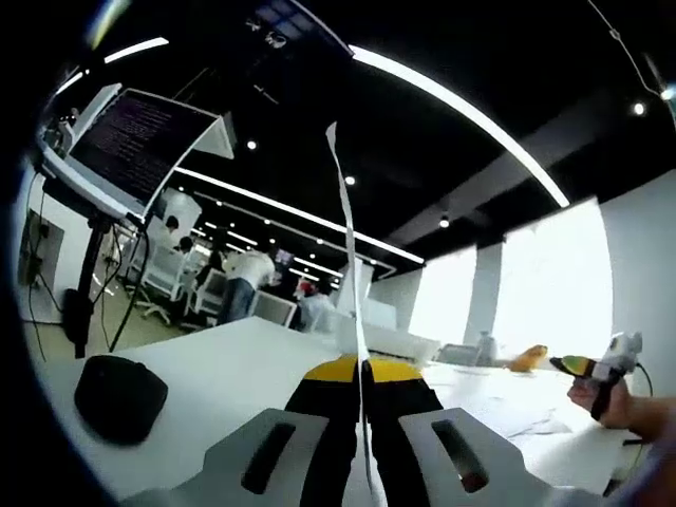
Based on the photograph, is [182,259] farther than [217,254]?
No

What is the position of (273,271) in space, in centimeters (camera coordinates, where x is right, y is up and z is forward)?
(-105.5, -22.4, 260.2)

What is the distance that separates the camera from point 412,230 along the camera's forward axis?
14.131ft

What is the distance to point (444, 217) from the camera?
3.286m

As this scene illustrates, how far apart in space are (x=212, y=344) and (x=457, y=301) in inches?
155.73

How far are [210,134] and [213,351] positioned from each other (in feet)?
10.507

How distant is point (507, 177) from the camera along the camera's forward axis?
2166mm

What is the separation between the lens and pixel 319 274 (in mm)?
6636

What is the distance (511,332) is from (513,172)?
2011 mm

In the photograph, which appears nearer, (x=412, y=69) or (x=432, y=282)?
(x=412, y=69)

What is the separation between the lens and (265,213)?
532.6 cm

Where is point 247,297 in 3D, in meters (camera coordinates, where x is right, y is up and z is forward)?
(-1.142, -0.448, 2.062)

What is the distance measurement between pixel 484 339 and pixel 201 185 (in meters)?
6.441

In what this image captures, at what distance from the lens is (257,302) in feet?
6.716

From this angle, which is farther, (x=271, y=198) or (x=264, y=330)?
(x=271, y=198)

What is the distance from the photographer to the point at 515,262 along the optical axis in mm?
2632

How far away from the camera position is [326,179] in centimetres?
348.2

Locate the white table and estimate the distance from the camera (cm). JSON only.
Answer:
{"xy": [222, 370], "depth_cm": 22.8}
